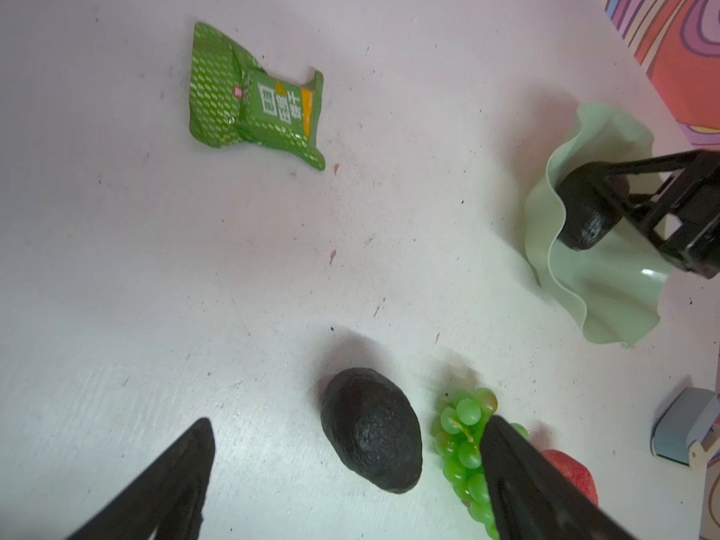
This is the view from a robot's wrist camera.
To line the avocado at (371,428) up horizontally with the green packet at (245,105) in the image, which way should it not slide, right or left? right
Would moving the green packet at (245,105) a bit to the right, as the camera sees it, bring it sideways closer to the avocado at (371,428)? yes
